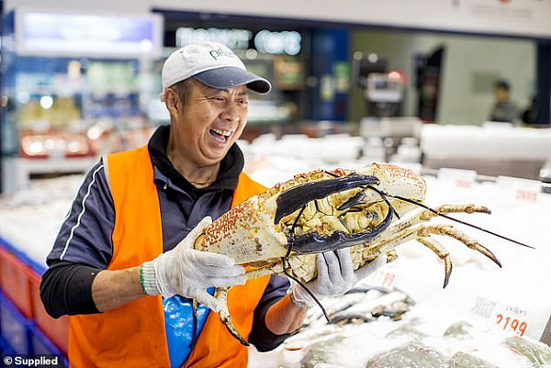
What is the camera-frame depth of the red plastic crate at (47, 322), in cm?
298.8
